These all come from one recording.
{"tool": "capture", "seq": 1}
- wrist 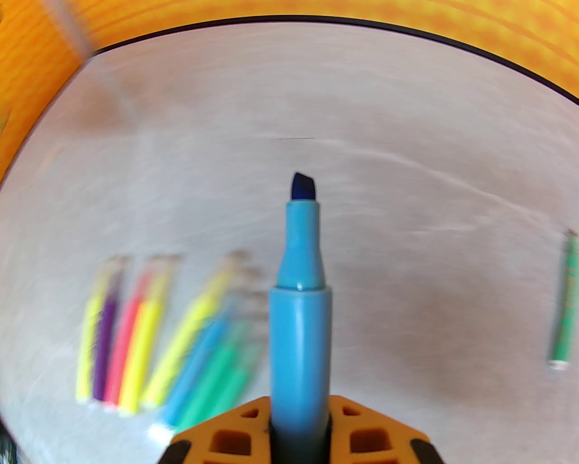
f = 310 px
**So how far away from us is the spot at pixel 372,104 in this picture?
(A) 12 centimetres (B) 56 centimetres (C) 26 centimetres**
C

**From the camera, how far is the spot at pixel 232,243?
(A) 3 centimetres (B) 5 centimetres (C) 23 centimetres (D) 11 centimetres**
C

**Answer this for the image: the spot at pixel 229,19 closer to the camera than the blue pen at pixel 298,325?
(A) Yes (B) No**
B

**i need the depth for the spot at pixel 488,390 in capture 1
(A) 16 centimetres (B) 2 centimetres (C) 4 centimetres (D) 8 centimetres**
A

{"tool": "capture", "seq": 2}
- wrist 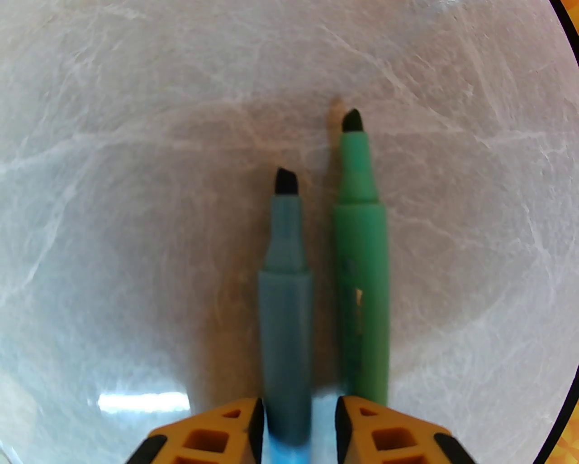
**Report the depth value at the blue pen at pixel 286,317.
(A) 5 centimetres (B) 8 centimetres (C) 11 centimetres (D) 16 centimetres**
B

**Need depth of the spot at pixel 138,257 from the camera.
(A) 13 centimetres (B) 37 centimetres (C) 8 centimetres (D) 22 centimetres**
C

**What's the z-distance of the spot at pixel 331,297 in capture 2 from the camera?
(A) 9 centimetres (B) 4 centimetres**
A

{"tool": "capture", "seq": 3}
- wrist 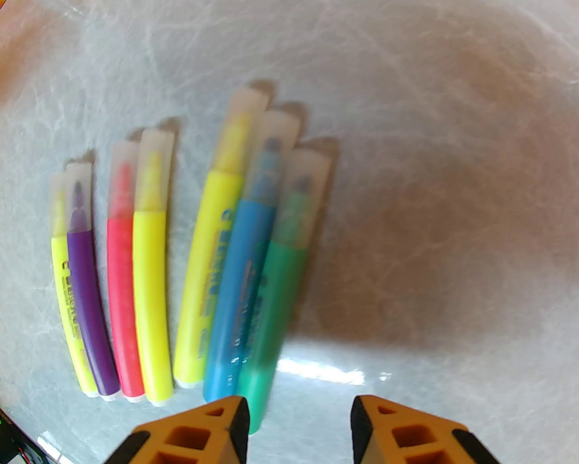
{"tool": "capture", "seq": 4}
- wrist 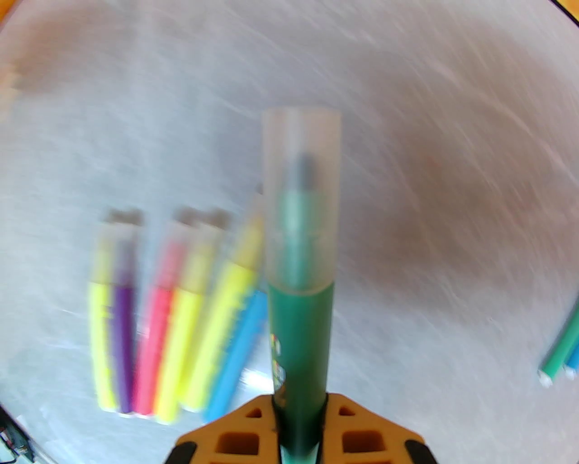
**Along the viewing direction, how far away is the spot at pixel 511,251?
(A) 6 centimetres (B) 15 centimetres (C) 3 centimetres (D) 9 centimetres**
B

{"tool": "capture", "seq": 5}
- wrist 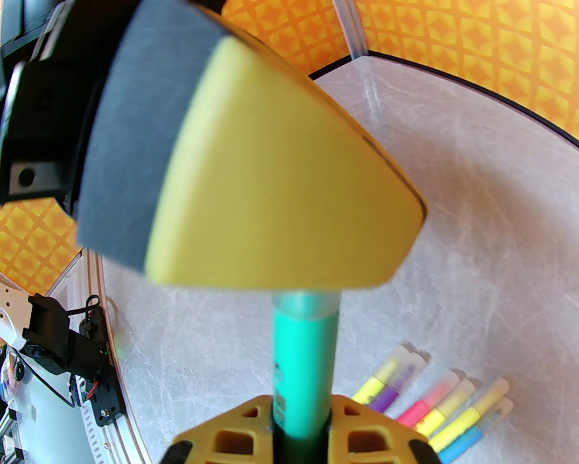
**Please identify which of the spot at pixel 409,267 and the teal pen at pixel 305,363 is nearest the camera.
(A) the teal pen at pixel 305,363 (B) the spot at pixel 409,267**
A

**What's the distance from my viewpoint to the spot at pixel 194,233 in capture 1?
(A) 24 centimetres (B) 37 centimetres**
A

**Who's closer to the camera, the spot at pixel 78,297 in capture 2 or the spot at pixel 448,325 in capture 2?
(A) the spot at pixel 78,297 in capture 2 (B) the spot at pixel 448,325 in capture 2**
A

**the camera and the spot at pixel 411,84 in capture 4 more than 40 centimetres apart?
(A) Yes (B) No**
B

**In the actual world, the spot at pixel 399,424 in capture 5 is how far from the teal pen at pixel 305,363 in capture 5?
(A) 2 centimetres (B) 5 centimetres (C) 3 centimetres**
C

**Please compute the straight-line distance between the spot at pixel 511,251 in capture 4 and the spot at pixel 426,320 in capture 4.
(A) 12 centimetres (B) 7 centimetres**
B

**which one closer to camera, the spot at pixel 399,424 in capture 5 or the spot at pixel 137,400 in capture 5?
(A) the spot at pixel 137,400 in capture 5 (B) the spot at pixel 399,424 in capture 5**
B

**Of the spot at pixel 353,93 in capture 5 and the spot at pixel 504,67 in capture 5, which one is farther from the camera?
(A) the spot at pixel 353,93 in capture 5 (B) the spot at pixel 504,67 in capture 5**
A

